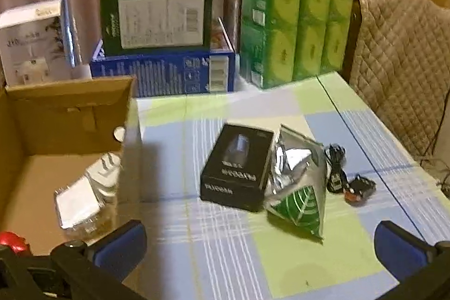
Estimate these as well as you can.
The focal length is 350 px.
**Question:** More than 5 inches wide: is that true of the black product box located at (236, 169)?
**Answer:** no

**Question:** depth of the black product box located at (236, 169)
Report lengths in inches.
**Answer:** 17.6 inches

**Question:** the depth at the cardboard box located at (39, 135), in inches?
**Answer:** 18.1 inches

